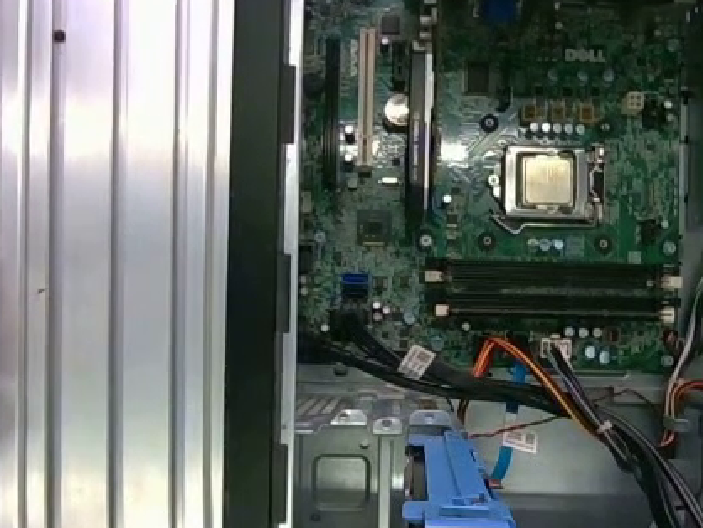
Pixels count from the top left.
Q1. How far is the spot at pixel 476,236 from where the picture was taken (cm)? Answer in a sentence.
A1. From where the picture was taken, the spot at pixel 476,236 is about 42.4 centimeters away.

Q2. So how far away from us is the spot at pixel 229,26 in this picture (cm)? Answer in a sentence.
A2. Looking through the camera, the spot at pixel 229,26 is about 46.6 centimeters away.

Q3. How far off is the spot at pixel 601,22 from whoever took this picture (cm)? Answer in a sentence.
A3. From the viewpoint of this photo, the spot at pixel 601,22 is 43.3 centimeters away.

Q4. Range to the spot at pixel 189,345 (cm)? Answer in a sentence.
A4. From where the picture was taken, the spot at pixel 189,345 is about 44.4 centimeters away.

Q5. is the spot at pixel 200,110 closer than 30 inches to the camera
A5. yep

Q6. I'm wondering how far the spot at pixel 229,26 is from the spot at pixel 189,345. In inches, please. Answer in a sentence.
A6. The Euclidean distance from the spot at pixel 189,345 to the spot at pixel 229,26 measures 8.4 inches.

